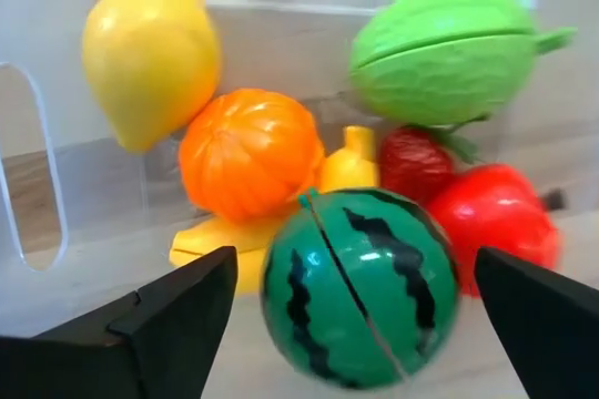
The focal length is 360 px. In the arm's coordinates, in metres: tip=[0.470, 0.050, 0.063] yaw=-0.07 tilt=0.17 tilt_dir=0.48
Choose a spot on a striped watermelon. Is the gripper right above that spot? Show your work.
Striped watermelon: at (356, 282)
Going straight down, the gripper lands at: (365, 265)
Error right in the image ~ -0.006 m
Error up in the image ~ 0.003 m
Image right, in the arm's axes = (cos(yaw), sin(yaw)) = (cos(-0.07), sin(-0.07)) = (0.998, -0.070)
Image up, in the arm's axes = (-sin(yaw), cos(yaw)) = (0.070, 0.998)
Move = error right * image right + error up * image up = -0.006 * (0.998, -0.070) + 0.003 * (0.070, 0.998) = (-0.006, 0.003) m
Target = tip + move = (0.470, 0.050) + (-0.006, 0.003) = (0.464, 0.053) m
Length of the move = sqrt((-0.006)**2 + 0.003**2) = 0.007 m
Lined up (within 0.02 m)? 0.007 < 0.02, so yes
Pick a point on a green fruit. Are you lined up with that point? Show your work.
Green fruit: at (446, 55)
Going straight down, the gripper lands at: (365, 265)
Error right in the image ~ 0.029 m
Error up in the image ~ 0.063 m
Image right, in the arm's axes = (cos(yaw), sin(yaw)) = (cos(-0.07), sin(-0.07)) = (0.998, -0.070)
Image up, in the arm's axes = (-sin(yaw), cos(yaw)) = (0.070, 0.998)
Move = error right * image right + error up * image up = 0.029 * (0.998, -0.070) + 0.063 * (0.070, 0.998) = (0.033, 0.061) m
Target = tip + move = (0.470, 0.050) + (0.033, 0.061) = (0.503, 0.111) m
Length of the move = sqrt(0.033**2 + 0.061**2) = 0.069 m
Lined up (within 0.02 m)? 0.069 >= 0.02, so no
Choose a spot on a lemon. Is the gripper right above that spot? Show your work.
Lemon: at (152, 61)
Going straight down, the gripper lands at: (365, 265)
Error right in the image ~ -0.064 m
Error up in the image ~ 0.062 m
Image right, in the arm's axes = (cos(yaw), sin(yaw)) = (cos(-0.07), sin(-0.07)) = (0.998, -0.070)
Image up, in the arm's axes = (-sin(yaw), cos(yaw)) = (0.070, 0.998)
Move = error right * image right + error up * image up = -0.064 * (0.998, -0.070) + 0.062 * (0.070, 0.998) = (-0.060, 0.066) m
Target = tip + move = (0.470, 0.050) + (-0.060, 0.066) = (0.410, 0.116) m
Length of the move = sqrt((-0.060)**2 + 0.066**2) = 0.089 m
Lined up (within 0.02 m)? 0.089 >= 0.02, so no
